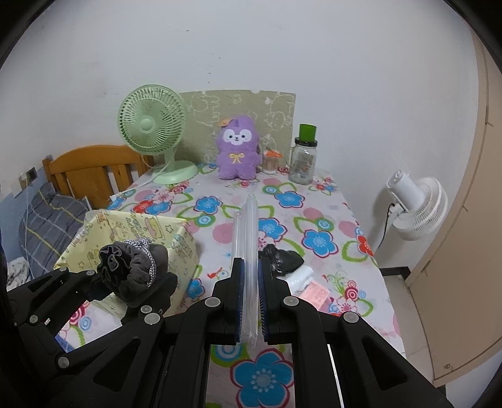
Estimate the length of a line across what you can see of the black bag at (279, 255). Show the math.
Physical size ≈ 6.1 cm
Opposite edges: (270, 243), (292, 272)
Apparent size = √((292 - 270)² + (272 - 243)²) = 36 px
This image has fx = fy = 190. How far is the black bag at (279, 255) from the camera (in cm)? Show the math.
Distance = focal length · physical size / apparent size = 190 · 6.1 / 36 = 32.2 cm
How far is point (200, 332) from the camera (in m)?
0.060
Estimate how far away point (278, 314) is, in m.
0.074
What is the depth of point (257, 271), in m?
0.117
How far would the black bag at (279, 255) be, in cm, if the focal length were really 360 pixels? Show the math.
Distance = focal length · physical size / apparent size = 360 · 6.1 / 36 = 61.0 cm
